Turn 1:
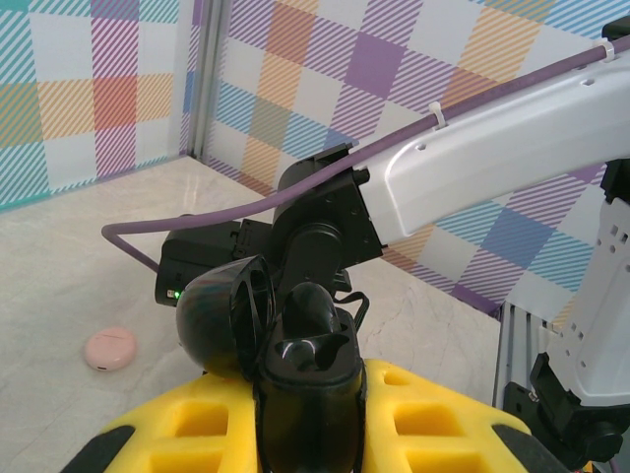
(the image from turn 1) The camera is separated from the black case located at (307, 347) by 8.1 centimetres.
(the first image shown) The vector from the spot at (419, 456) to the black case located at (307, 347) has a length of 3.0 centimetres.
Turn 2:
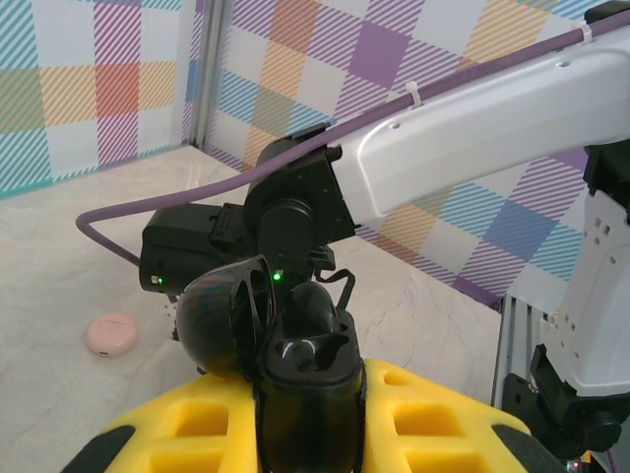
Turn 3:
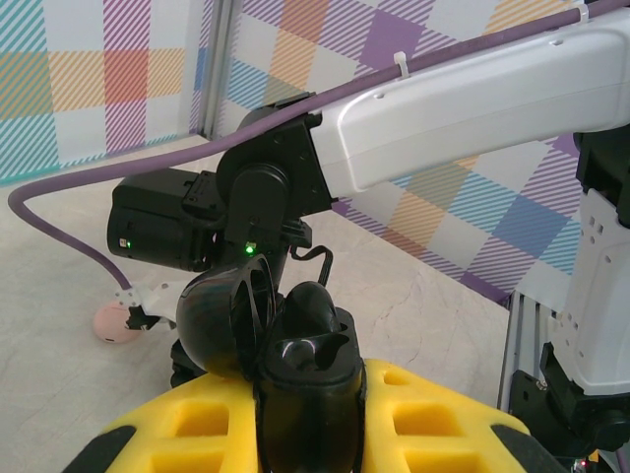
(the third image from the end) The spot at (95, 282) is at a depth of 49.1 centimetres.
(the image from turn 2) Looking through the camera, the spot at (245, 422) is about 6.5 centimetres away.
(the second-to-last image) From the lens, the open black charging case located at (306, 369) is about 7.6 centimetres away.
